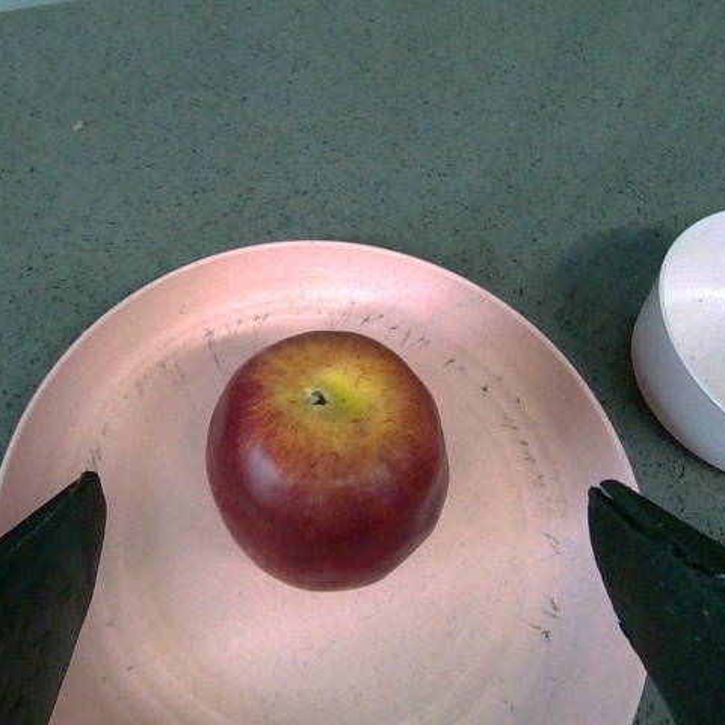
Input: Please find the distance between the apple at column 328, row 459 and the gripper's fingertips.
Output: About 62 millimetres straight-line.
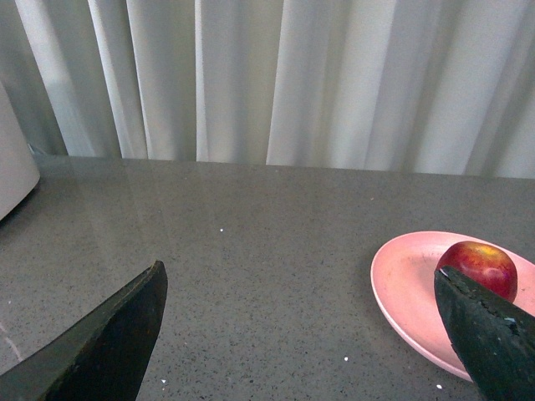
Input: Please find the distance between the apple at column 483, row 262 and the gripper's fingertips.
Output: About 341 millimetres straight-line.
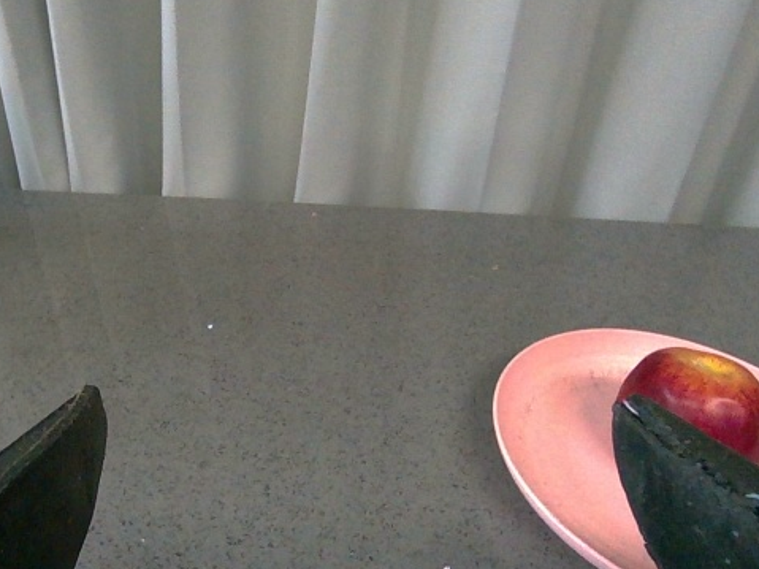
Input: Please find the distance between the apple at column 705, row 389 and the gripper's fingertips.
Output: About 340 millimetres straight-line.
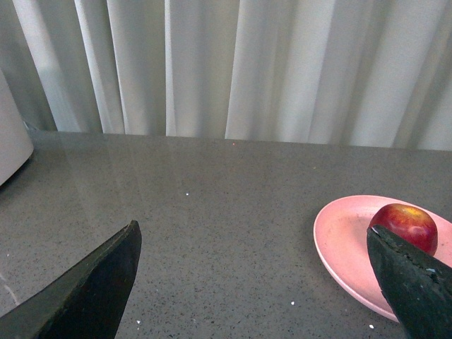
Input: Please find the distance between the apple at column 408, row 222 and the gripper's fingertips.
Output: About 340 millimetres straight-line.
